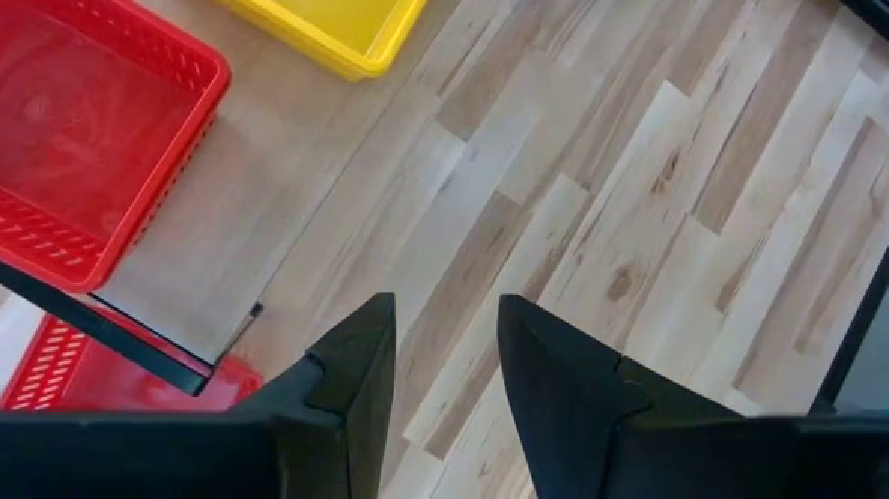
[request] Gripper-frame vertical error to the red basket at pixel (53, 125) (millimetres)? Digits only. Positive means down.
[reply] -23
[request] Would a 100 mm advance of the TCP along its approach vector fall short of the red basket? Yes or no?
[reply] Yes.
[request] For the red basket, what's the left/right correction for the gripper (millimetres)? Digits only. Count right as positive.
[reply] -191
